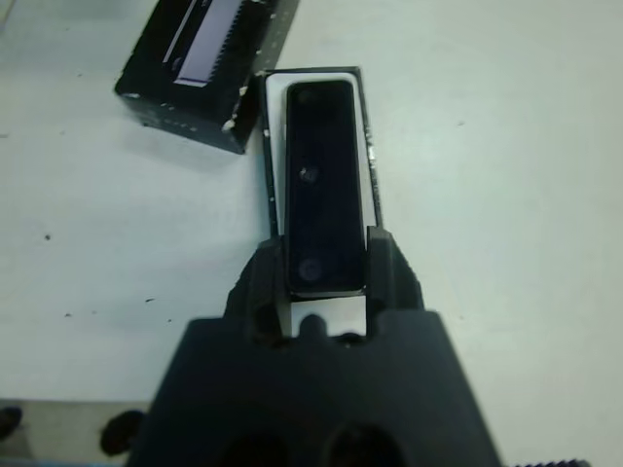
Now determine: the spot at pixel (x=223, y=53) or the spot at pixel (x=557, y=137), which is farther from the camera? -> the spot at pixel (x=557, y=137)
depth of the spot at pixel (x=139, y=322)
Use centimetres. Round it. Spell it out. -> thirteen centimetres
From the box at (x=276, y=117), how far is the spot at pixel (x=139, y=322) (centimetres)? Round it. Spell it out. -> eleven centimetres
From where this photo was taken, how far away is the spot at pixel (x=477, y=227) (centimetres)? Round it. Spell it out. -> fifteen centimetres
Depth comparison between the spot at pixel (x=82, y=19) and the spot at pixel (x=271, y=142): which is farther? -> the spot at pixel (x=82, y=19)
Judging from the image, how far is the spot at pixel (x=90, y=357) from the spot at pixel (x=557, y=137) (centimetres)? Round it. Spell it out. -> twenty-seven centimetres
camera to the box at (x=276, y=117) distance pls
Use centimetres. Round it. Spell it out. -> thirteen centimetres
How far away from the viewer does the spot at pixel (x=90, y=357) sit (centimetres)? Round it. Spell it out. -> thirteen centimetres
